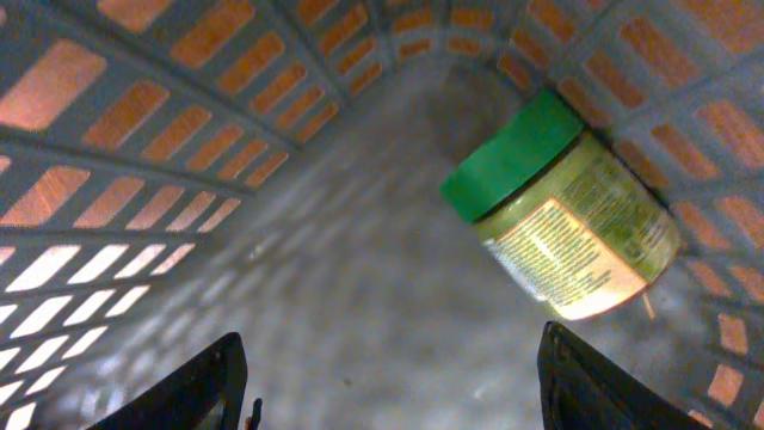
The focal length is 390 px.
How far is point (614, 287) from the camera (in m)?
0.146
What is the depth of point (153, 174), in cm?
14.5
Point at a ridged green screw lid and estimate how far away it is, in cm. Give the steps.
Pixel: (544, 127)
Edge pixels: (455, 208), (566, 108)
Size in pixels = sqrt((566 - 455)**2 + (208 - 108)**2) = 149 px
Actual size ~ 6.0 cm
Depth = focal length * actual size / size in pixels = 390 * 6.0 / 149 = 15.7 cm
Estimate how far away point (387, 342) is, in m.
0.223
